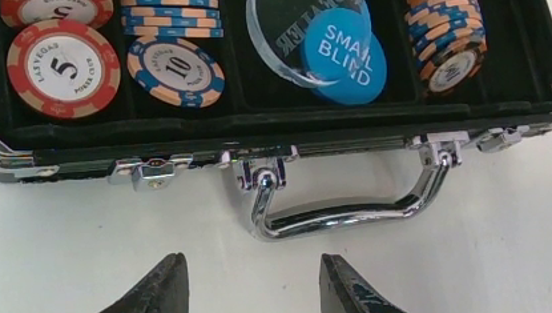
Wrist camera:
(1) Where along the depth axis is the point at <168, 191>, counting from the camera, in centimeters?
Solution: Approx. 24 centimeters.
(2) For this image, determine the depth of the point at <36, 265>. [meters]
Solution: Approx. 0.21 meters.
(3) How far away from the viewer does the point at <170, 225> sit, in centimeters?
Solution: Approx. 23 centimeters.
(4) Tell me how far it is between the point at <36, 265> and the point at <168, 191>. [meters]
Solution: Approx. 0.06 meters.
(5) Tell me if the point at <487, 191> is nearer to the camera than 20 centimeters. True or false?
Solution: False.
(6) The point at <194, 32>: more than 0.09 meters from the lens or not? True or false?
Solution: True.
